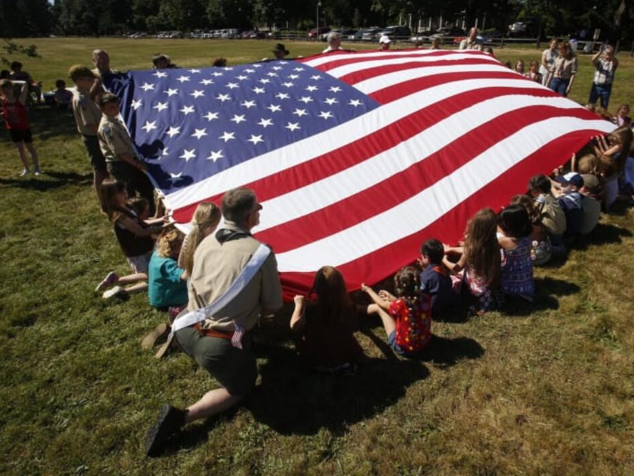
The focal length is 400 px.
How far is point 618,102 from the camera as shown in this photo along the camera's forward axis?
1048cm

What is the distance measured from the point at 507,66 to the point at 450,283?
22.9 ft

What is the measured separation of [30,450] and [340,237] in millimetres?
2753

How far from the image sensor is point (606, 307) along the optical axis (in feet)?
12.2

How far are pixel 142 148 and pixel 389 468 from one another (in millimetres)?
4430

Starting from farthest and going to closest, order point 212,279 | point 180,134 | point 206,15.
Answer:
point 206,15, point 180,134, point 212,279

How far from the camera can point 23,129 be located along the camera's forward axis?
7312 mm

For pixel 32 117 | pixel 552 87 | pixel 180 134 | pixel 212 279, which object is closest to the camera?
pixel 212 279

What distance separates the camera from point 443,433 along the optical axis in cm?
273

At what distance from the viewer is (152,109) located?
5474 mm

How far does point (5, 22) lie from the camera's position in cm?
1338

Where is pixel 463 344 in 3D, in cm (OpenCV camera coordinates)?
(127, 91, 342)

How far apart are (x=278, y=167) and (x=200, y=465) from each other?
302 centimetres

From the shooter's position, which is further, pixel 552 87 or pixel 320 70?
pixel 552 87

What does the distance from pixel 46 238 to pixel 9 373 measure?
8.45 feet

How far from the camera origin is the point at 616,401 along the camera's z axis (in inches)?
111

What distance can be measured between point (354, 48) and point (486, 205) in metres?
27.0

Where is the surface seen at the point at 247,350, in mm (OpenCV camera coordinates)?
(-450, 749, 2784)

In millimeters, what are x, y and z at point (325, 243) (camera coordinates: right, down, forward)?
(93, 49, 3925)

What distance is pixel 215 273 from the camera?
255 cm

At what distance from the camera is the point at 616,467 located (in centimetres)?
241

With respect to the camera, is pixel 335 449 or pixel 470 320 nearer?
pixel 335 449

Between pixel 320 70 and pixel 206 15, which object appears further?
pixel 206 15
